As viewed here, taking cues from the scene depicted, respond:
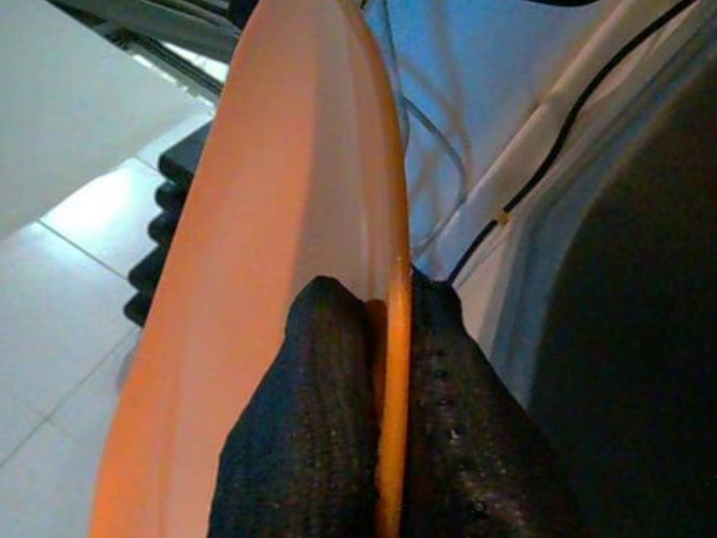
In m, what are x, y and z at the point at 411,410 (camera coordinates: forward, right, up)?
(0.069, 0.006, -0.017)

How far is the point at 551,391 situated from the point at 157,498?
0.608 ft

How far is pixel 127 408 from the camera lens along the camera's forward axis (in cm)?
23.6

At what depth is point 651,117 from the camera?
0.355 metres

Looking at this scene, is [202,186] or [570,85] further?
[570,85]

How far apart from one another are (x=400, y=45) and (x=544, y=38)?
0.109 meters

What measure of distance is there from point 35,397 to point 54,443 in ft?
0.245

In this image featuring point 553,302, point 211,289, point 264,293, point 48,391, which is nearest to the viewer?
point 264,293

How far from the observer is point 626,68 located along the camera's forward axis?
0.417 m

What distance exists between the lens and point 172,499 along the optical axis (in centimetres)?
19.8

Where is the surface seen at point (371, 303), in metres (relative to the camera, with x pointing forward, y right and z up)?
(0.085, 0.002, -0.005)

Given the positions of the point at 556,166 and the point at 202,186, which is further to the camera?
the point at 556,166

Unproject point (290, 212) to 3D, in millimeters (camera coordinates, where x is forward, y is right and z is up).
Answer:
(173, -21, 17)

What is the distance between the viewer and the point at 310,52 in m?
0.163

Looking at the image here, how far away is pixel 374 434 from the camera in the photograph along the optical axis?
6.6 cm

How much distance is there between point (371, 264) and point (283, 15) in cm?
12.0

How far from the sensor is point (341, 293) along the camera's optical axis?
0.085 m

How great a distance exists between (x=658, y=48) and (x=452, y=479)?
41.9cm

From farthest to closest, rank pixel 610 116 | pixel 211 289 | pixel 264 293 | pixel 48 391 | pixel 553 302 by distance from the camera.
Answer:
1. pixel 48 391
2. pixel 610 116
3. pixel 553 302
4. pixel 211 289
5. pixel 264 293

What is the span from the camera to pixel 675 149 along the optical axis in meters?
0.350

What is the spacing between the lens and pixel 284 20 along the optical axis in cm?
17.6

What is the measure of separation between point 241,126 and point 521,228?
278 millimetres

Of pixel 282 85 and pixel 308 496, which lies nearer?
pixel 308 496
